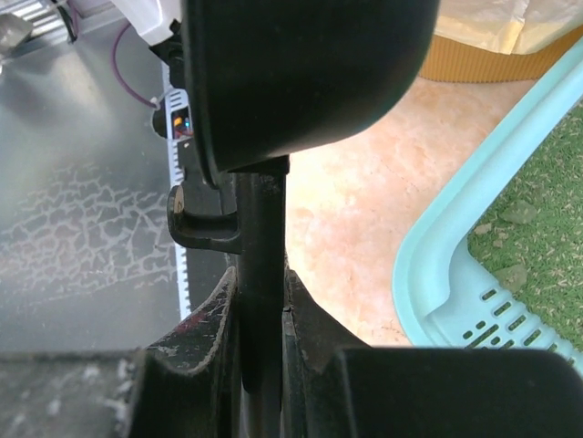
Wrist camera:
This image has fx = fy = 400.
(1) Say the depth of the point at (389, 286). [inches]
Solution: ~16.4 inches
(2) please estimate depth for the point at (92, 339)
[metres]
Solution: ~0.465 metres
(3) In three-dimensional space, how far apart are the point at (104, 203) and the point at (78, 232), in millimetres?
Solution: ~52 millimetres
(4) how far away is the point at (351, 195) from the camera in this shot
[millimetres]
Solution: ~466 millimetres
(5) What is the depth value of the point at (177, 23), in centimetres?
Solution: ~41.7 centimetres
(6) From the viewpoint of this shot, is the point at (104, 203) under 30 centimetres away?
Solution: no
